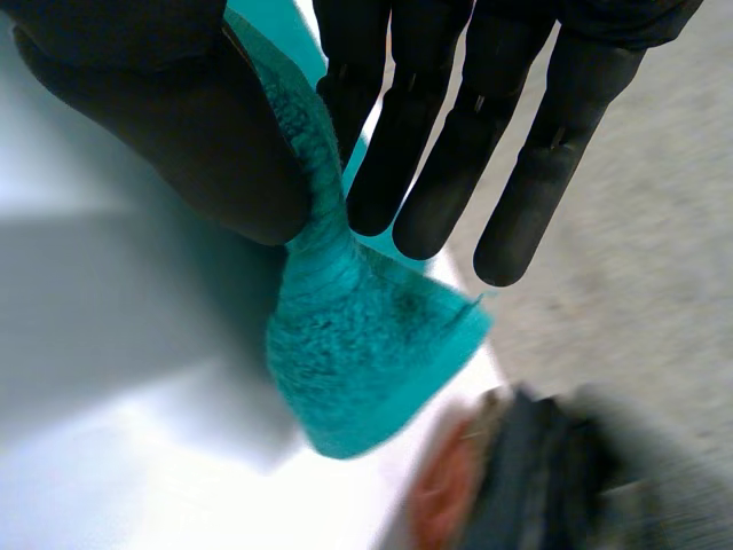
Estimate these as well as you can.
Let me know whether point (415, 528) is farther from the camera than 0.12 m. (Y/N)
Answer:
Y
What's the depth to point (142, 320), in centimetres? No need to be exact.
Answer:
Roughly 18 cm
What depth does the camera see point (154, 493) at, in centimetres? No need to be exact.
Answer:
Roughly 16 cm
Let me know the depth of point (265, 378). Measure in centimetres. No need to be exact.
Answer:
Roughly 23 cm
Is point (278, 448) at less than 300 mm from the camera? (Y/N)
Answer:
Y
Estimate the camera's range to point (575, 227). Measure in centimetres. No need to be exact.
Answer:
Roughly 59 cm
